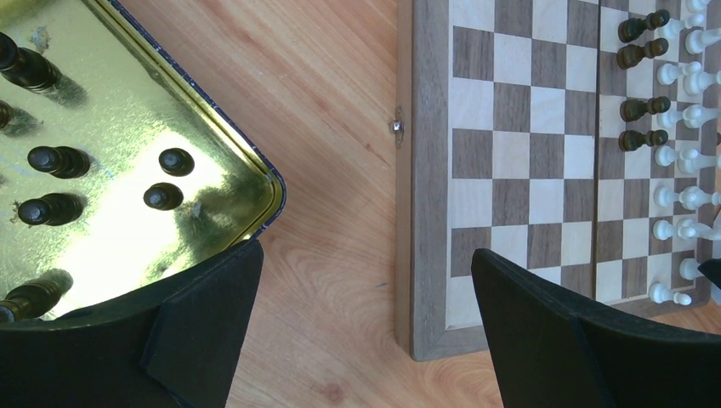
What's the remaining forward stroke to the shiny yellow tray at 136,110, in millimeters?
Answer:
Approx. 73 millimeters
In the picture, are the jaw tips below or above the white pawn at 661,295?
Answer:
Above
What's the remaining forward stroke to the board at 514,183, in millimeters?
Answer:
Approx. 87 millimeters
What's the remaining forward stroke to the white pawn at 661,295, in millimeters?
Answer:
Approx. 54 millimeters
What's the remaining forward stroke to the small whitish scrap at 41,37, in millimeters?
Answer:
Approx. 86 millimeters
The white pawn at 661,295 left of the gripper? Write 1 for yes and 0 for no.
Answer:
0
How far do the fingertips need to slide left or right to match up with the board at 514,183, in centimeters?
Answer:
Right by 9.6 centimeters
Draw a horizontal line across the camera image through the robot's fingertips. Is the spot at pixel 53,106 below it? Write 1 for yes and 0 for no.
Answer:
0
